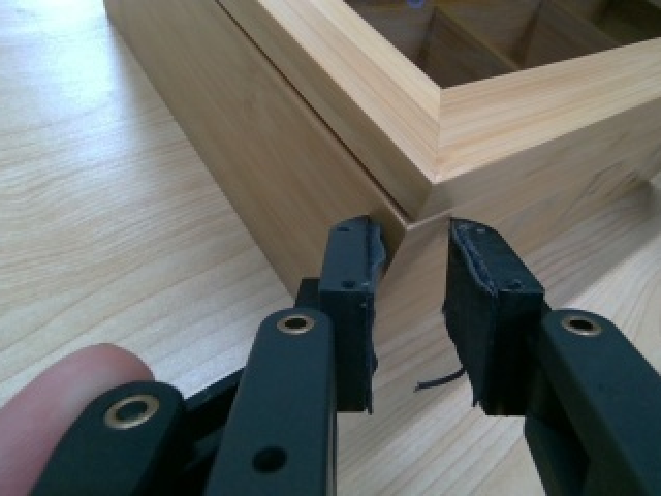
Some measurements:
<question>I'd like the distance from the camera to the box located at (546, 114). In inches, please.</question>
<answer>4.1 inches</answer>
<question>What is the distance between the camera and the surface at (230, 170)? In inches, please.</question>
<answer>6.8 inches</answer>
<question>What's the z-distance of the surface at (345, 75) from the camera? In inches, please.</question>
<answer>3.8 inches</answer>
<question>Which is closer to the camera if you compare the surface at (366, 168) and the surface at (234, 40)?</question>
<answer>The surface at (366, 168)</answer>
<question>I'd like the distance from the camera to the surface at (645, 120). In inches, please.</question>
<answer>5.6 inches</answer>
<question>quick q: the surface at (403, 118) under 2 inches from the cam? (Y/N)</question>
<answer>N</answer>
